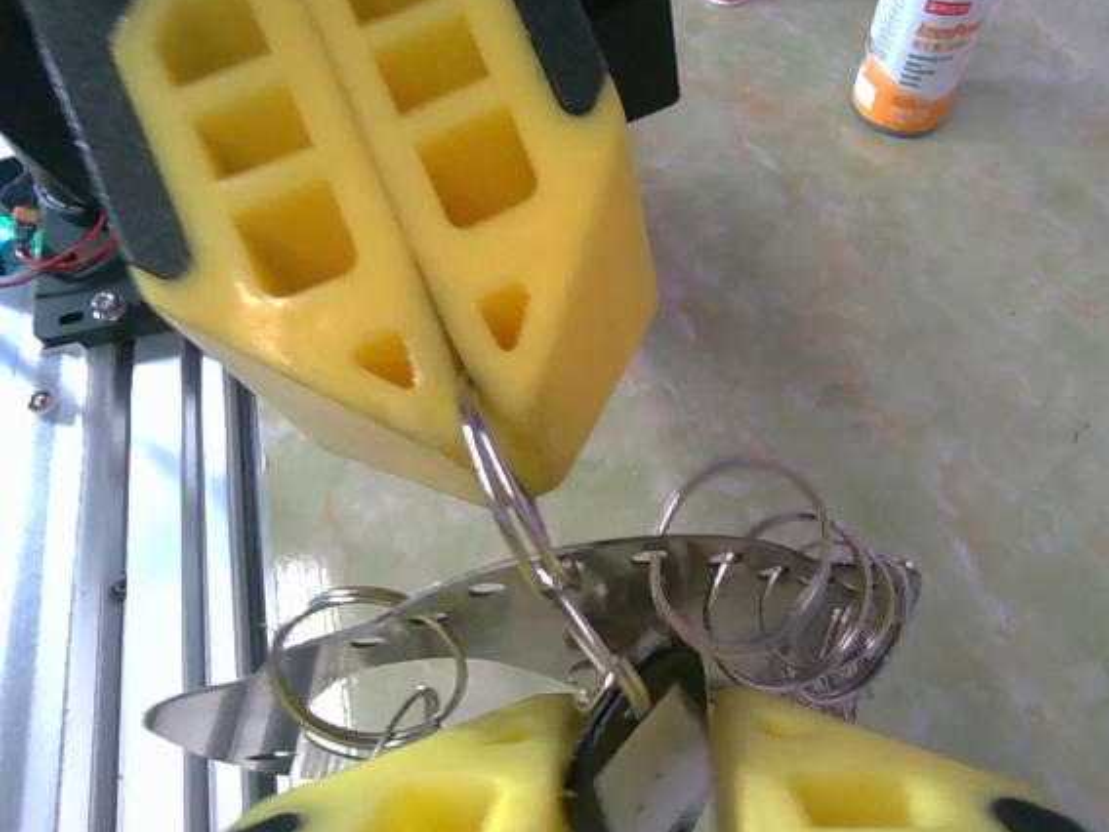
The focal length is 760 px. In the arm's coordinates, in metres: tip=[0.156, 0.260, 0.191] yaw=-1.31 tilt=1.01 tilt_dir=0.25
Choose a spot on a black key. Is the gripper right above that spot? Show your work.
Black key: pixel (645, 780)
Where the gripper would land: (644, 727)
Error right in the image ≈ 0.000 m
Error up in the image ≈ -0.007 m
Image right, in the arm's axes = (cos(yaw), sin(yaw)) = (cos(-1.31), sin(-1.31)) = (0.258, -0.966)
Image up, in the arm's axes = (-sin(yaw), cos(yaw)) = (0.966, 0.258)
Move = error right × image right + error up × image up = 0.000 × (0.258, -0.966) + (-0.007) × (0.966, 0.258) = (-0.007, -0.002) m
New position = tip + move = (0.156, 0.260) + (-0.007, -0.002) = (0.149, 0.258) m
Length of the move = √((-0.007)² + (-0.002)²) = 0.007 m
Lined up (within 0.02 m)? 0.007 < 0.02, so yes
